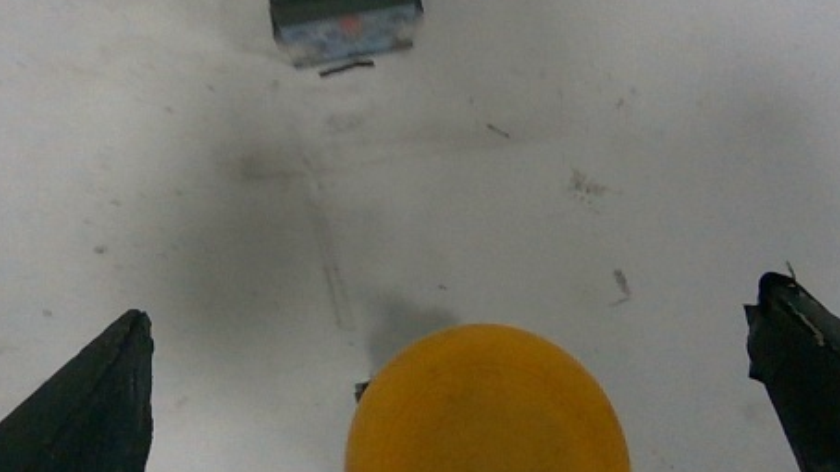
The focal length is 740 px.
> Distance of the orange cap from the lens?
Roughly 9.6 centimetres from the viewpoint.
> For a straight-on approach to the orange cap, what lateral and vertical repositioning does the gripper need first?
Translate 0.9 centimetres right and 1.2 centimetres down.
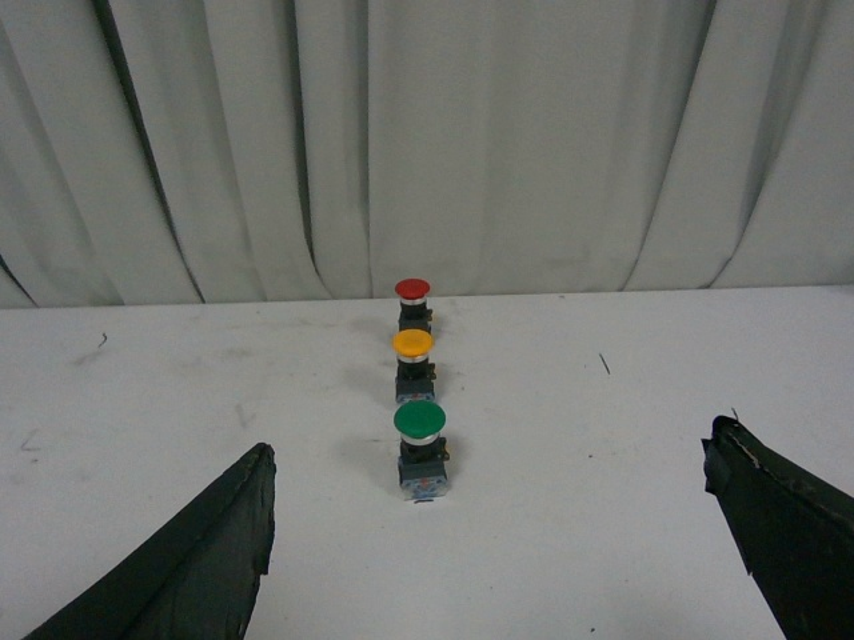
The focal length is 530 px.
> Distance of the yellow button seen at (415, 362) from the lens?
Roughly 47.9 centimetres from the viewpoint.
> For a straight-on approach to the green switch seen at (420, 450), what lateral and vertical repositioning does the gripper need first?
Translate 1.4 centimetres left and 20.4 centimetres down.
